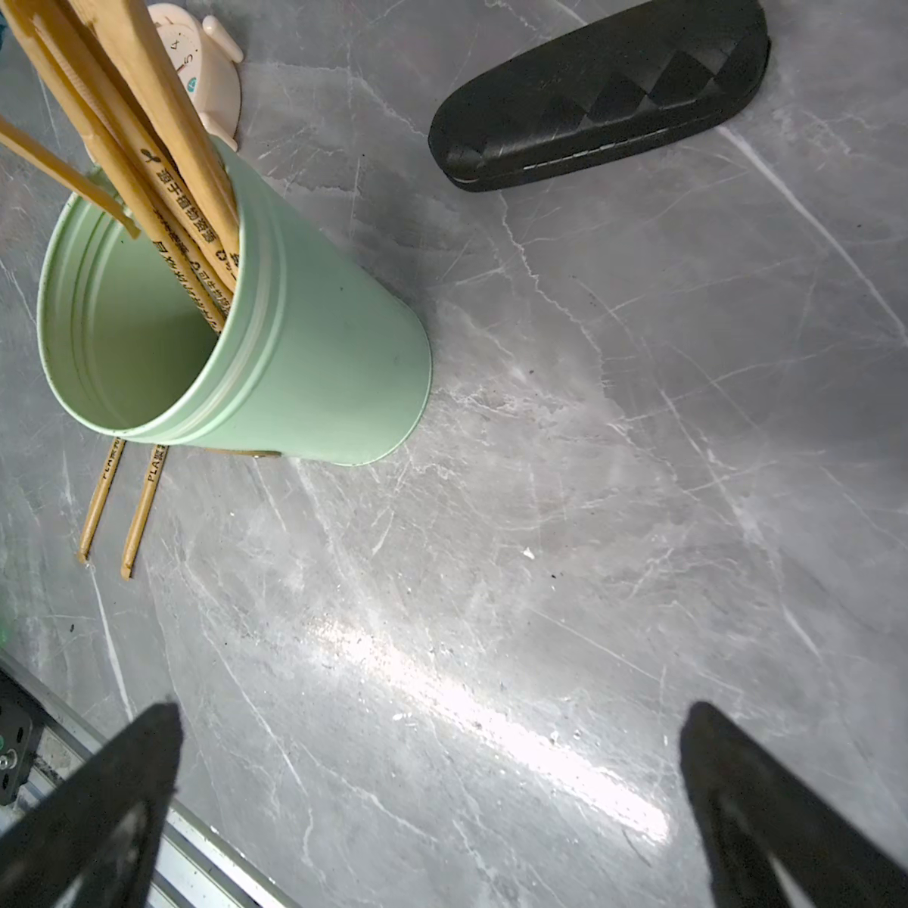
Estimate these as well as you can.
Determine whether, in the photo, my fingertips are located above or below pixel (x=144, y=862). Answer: above
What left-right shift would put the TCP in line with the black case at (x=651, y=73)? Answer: 0.107 meters to the right
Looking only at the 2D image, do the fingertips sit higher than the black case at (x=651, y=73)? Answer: no
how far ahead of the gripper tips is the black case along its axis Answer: 0.219 meters
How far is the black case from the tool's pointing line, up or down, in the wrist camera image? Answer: 0.125 meters up
